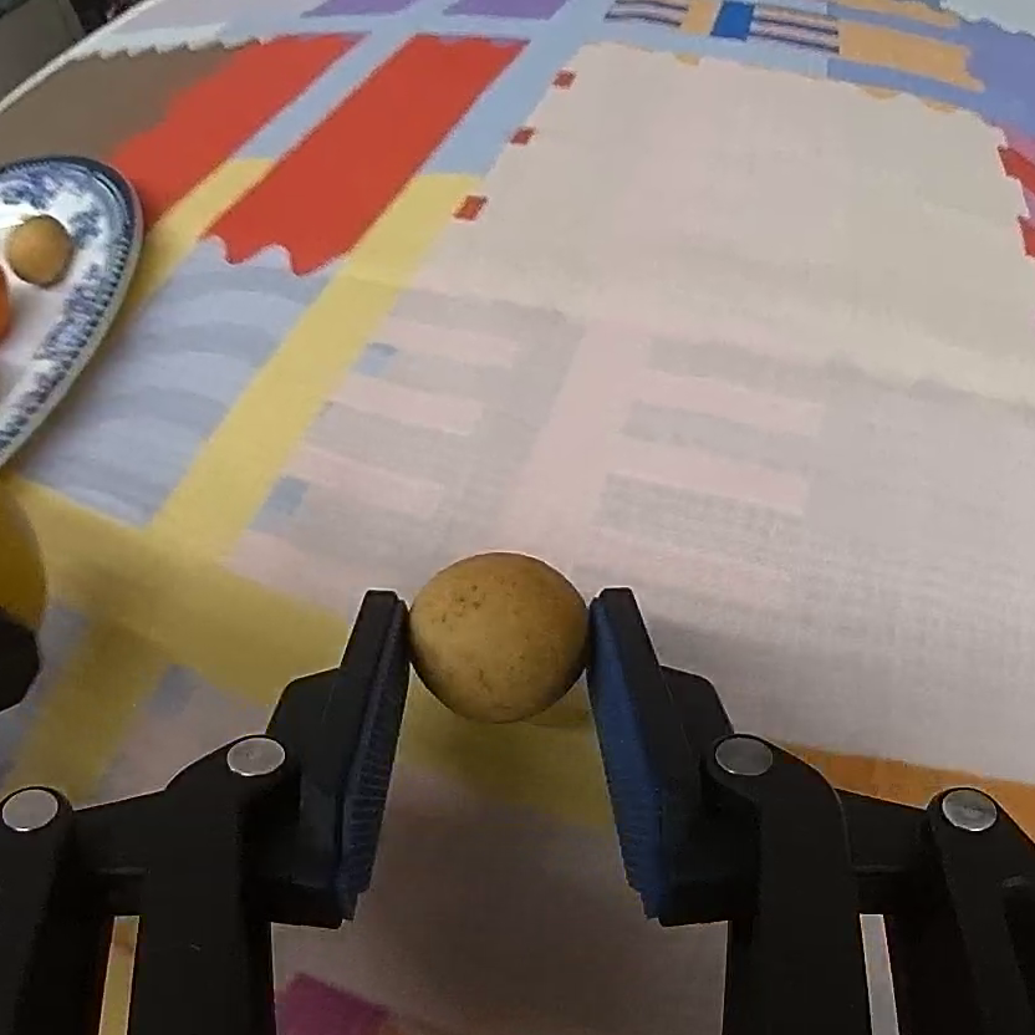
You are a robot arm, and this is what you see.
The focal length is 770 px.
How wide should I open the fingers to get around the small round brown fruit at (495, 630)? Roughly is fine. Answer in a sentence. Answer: It's about 3cm across.
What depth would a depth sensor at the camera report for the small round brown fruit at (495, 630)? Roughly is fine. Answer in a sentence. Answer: It's 11cm away.
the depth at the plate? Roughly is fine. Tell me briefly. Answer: Estimated at 22cm.
